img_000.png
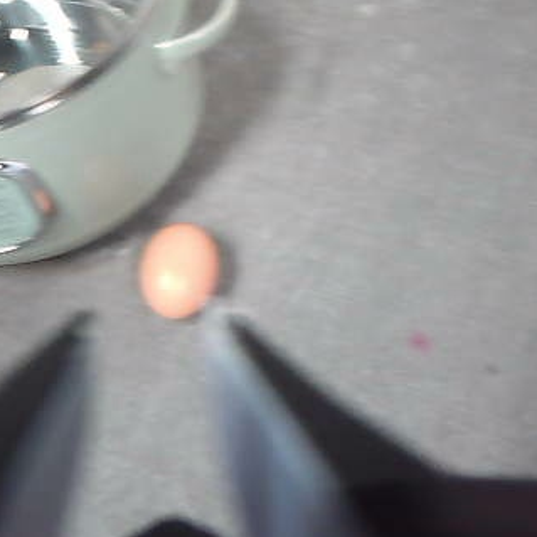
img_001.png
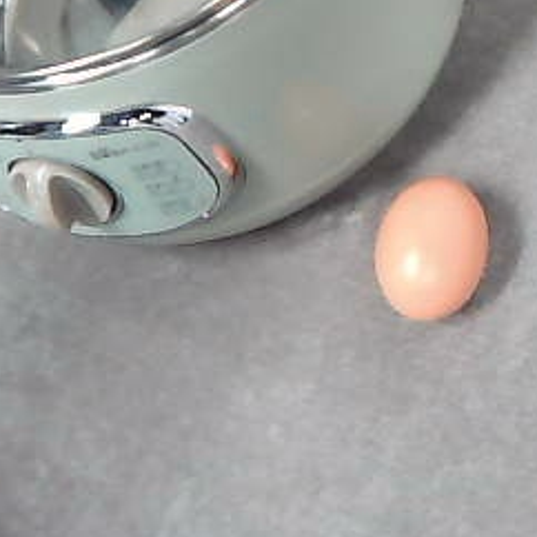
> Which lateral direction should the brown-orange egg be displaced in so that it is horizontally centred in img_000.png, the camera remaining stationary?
Right
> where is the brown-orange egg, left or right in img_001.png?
Right
